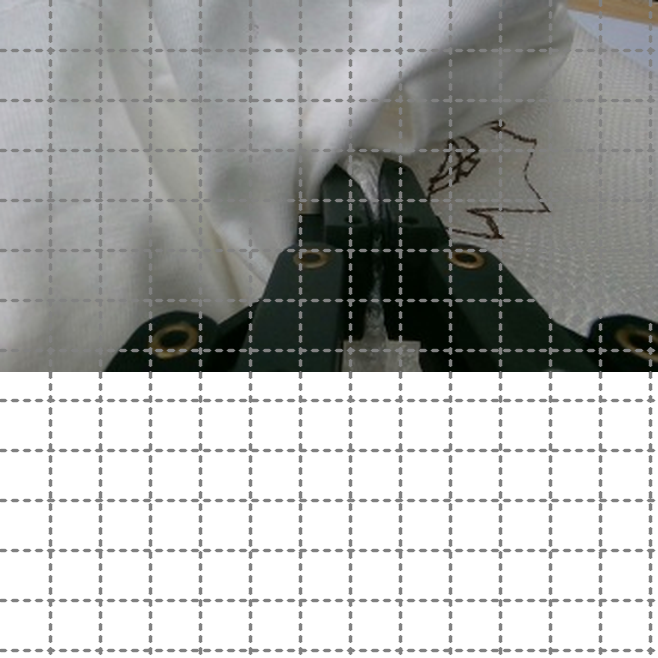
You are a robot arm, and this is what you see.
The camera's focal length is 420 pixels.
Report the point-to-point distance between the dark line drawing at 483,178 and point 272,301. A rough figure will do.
173 millimetres
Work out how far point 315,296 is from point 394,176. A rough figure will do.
44 millimetres
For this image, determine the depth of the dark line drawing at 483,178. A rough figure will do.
210 millimetres
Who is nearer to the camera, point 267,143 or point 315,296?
point 315,296
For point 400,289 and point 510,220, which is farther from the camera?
point 510,220
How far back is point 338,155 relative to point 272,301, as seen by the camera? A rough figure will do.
42 millimetres
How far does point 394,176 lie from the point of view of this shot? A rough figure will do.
99 millimetres
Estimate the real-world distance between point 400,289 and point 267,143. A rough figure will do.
49 millimetres
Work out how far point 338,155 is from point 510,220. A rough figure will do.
130 millimetres
